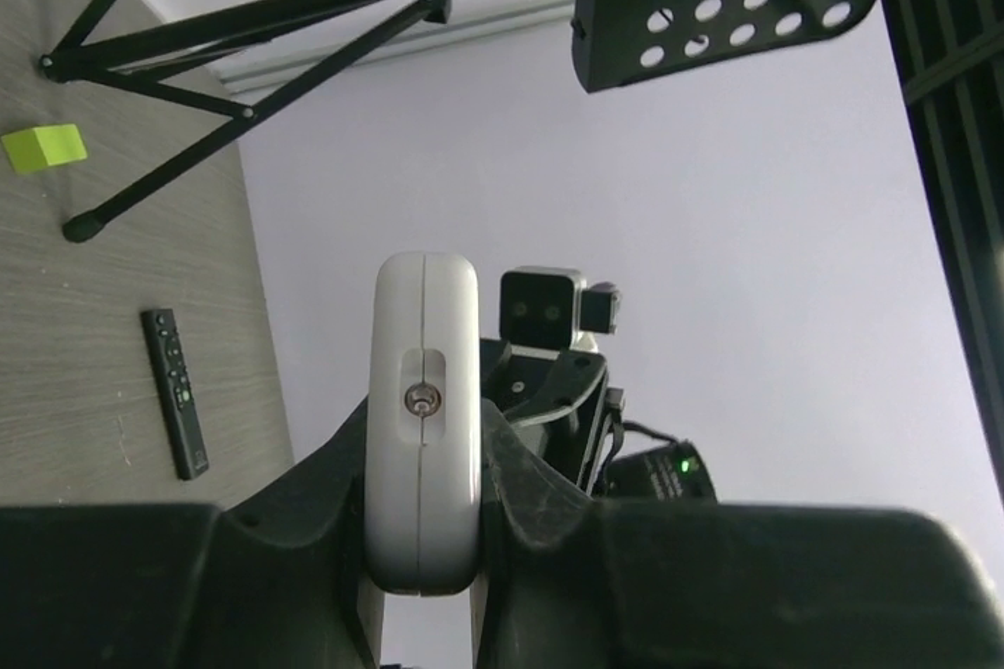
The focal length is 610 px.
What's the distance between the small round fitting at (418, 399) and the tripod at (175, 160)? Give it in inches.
16.2 in

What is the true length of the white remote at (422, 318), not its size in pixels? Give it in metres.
0.053 m

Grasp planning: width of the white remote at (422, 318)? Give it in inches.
0.6 in

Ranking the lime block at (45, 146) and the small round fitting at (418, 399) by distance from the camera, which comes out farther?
the lime block

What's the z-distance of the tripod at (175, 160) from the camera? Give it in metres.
0.433 m

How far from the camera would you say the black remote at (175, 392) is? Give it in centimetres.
52.4 cm

